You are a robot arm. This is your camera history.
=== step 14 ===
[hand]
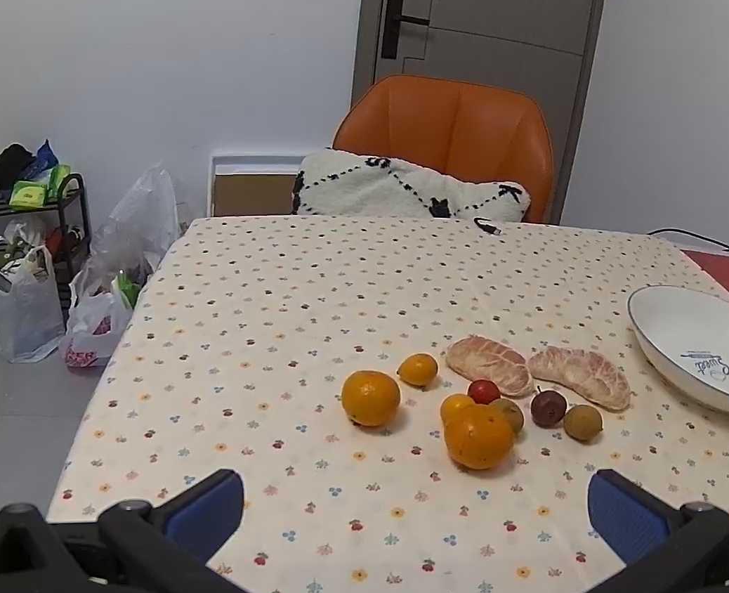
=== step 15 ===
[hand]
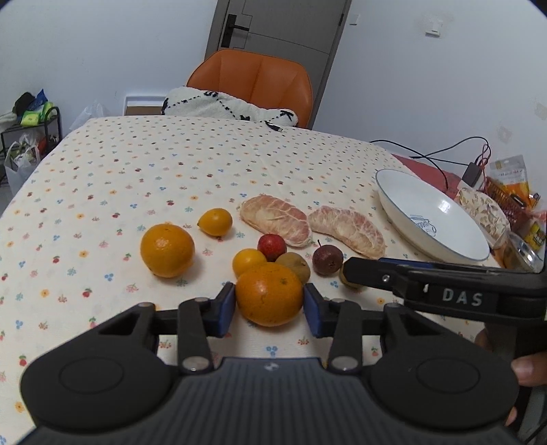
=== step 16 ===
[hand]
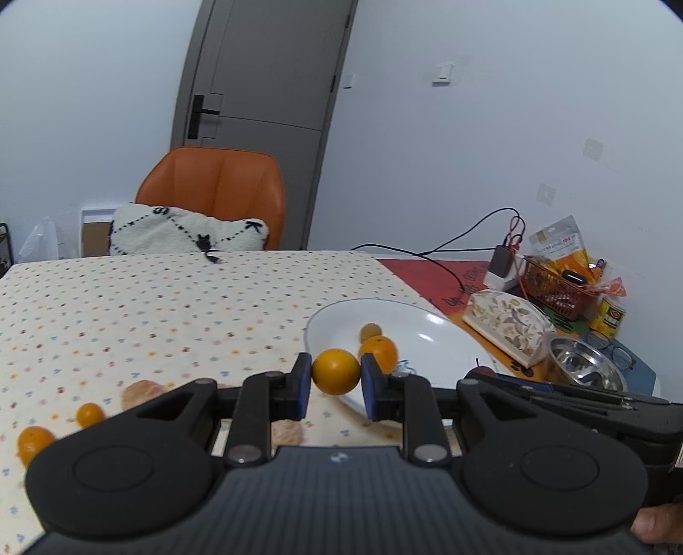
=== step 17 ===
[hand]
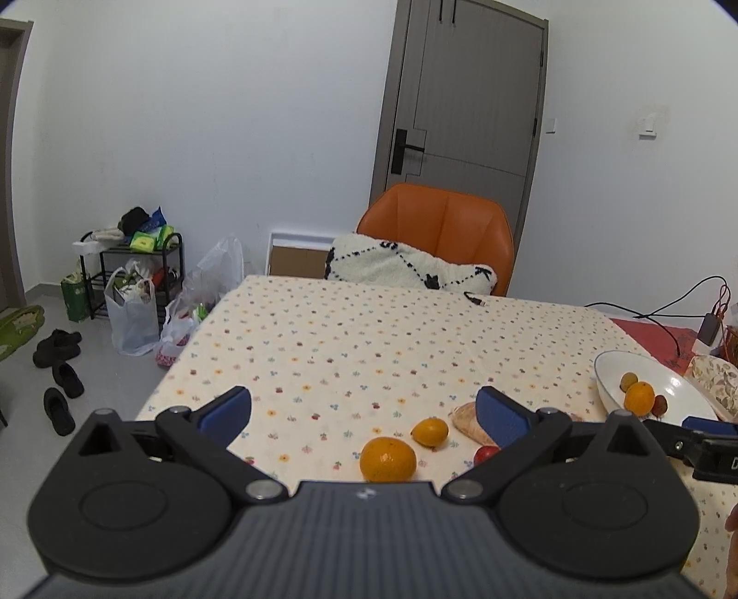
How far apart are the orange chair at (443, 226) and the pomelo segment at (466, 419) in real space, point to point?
82.5 centimetres

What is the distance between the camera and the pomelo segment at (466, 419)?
27.6 centimetres

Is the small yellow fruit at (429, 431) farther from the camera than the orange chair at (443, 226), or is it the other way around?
the orange chair

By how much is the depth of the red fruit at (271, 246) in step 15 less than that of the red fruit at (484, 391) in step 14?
15.4 centimetres

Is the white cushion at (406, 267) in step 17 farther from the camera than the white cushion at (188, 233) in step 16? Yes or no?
yes

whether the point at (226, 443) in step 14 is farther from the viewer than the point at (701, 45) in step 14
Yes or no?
no

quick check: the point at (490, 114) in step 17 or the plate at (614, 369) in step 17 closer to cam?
the plate at (614, 369) in step 17

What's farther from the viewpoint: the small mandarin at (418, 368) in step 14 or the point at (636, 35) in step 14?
the point at (636, 35) in step 14

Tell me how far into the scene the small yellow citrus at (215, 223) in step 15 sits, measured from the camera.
20.5 centimetres

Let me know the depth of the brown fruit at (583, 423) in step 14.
32.7 centimetres

